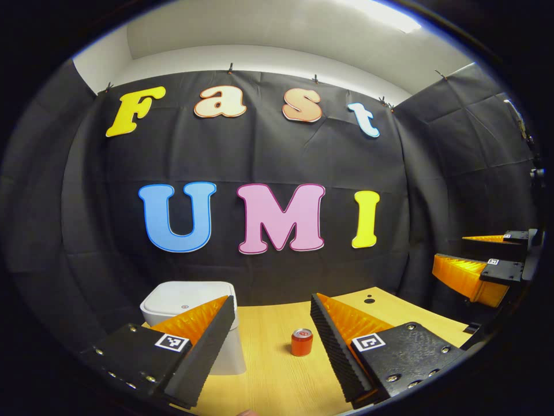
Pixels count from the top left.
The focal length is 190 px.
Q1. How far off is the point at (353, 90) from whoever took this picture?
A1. 33.5 inches.

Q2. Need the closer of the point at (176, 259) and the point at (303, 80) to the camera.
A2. The point at (176, 259).

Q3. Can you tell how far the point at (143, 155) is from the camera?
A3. 23.8 inches.

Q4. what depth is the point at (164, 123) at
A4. 24.7 inches.

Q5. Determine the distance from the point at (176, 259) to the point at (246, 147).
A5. 23.6 inches.

